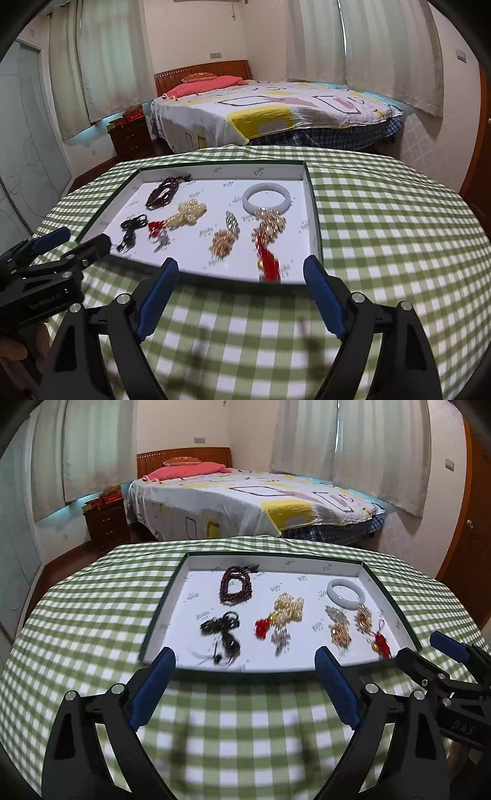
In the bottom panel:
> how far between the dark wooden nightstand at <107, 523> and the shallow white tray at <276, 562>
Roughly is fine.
77 inches
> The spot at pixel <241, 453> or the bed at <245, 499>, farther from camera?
the spot at pixel <241, 453>
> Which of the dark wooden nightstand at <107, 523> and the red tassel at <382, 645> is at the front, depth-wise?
the red tassel
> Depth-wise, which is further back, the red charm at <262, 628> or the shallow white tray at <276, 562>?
the shallow white tray
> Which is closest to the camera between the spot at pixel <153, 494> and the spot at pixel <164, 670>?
the spot at pixel <164, 670>
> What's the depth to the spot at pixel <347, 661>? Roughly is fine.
8 inches
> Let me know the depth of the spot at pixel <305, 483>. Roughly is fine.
49 inches
